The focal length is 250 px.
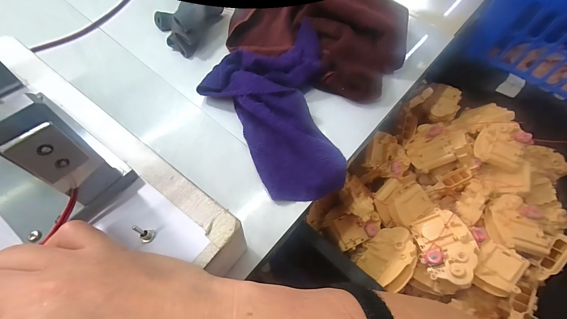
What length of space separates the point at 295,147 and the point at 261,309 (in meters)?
0.166

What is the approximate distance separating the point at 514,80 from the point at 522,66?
48 mm

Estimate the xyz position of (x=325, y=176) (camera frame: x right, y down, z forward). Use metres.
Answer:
(0.045, 0.018, 0.271)

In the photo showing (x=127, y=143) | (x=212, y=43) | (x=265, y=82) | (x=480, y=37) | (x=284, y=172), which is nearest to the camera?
(x=127, y=143)

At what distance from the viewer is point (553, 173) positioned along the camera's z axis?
1.716ft

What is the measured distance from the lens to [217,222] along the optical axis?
0.567 ft

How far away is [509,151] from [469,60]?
23.1cm

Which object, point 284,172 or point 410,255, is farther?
point 410,255

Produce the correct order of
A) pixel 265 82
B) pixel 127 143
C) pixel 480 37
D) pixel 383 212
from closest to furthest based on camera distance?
pixel 127 143
pixel 265 82
pixel 383 212
pixel 480 37

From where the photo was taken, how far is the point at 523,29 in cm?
49.6

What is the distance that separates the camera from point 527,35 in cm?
49.7

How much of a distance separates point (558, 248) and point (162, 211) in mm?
538

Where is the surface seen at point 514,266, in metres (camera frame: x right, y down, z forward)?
(0.309, 0.144, 0.337)

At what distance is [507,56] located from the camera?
0.527 metres

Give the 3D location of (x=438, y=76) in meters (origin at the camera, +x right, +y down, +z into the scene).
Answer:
(0.359, -0.194, 0.588)

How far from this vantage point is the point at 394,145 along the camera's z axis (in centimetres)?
45.4

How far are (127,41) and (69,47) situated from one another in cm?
7.3

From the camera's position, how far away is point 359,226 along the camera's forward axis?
16.35 inches

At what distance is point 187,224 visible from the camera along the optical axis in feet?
0.565

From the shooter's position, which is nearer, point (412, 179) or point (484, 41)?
point (412, 179)

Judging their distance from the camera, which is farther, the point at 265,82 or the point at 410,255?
the point at 410,255

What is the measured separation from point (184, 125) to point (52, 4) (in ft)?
1.172

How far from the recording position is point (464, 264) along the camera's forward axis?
12.99 inches
